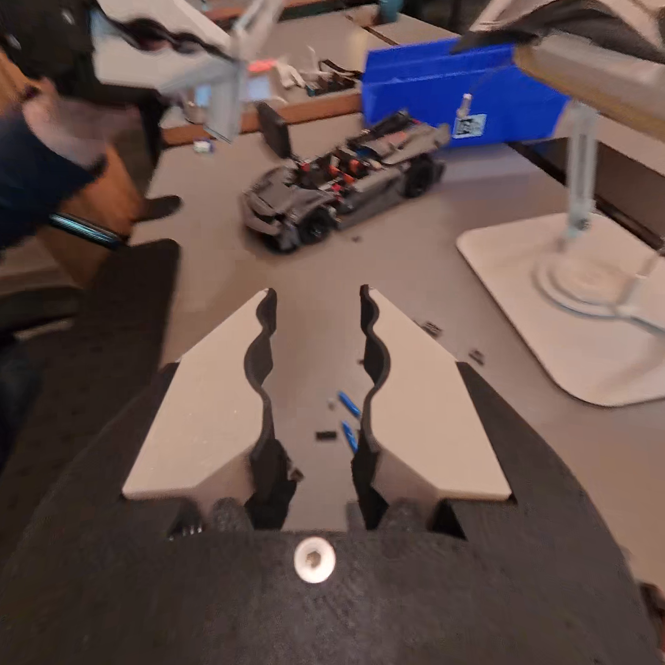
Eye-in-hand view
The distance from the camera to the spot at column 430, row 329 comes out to 0.309 m.
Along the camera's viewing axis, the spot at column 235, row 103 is 0.252 m out.
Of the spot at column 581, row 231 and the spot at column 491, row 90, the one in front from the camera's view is the spot at column 581, row 231.
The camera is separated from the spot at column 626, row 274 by 0.321 m.
